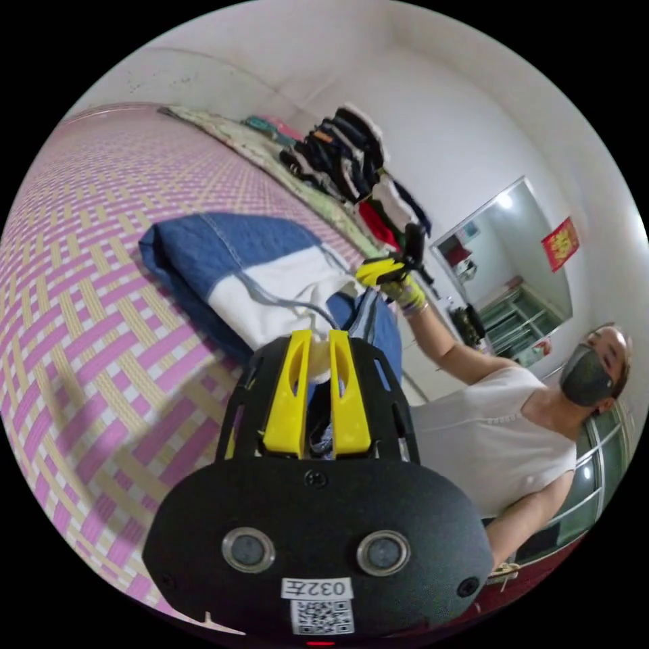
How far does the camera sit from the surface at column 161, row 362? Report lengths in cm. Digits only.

13.5

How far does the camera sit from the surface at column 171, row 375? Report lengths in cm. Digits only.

13.6

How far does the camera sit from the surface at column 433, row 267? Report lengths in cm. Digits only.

191.3

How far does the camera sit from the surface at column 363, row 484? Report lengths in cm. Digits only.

4.4

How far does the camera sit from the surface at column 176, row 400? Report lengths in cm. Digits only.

12.9

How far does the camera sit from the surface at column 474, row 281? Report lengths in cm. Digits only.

376.4

